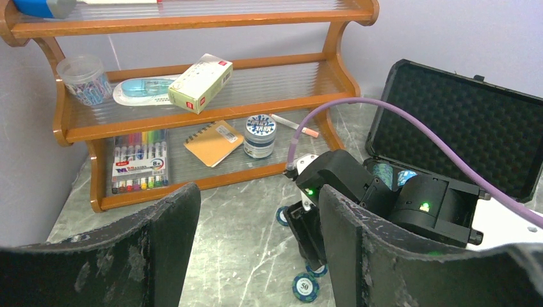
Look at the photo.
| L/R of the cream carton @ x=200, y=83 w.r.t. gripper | Left. |
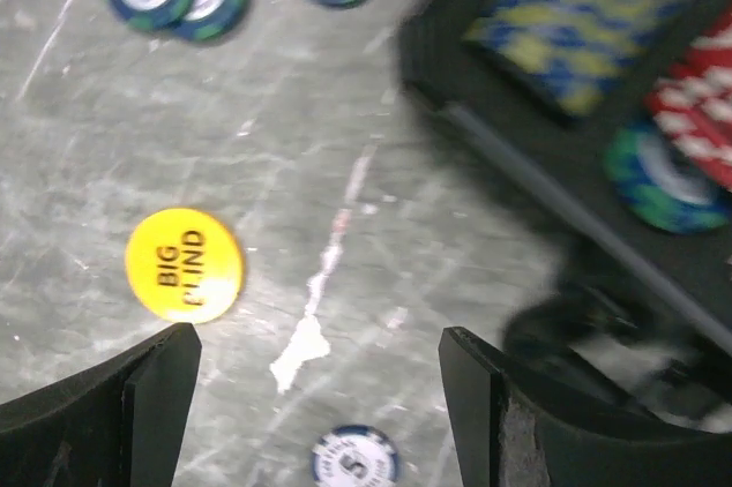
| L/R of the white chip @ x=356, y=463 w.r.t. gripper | Right. |
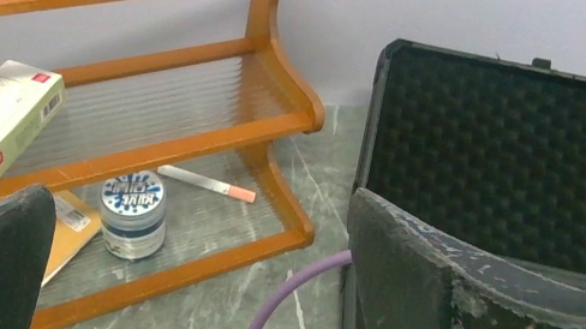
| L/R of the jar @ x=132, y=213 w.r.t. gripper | Left. |
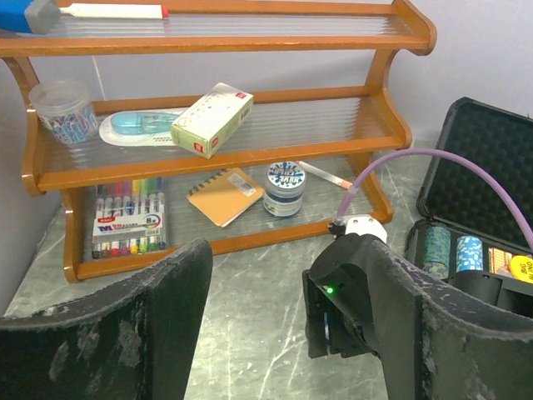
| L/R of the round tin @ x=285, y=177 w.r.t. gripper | Left. |
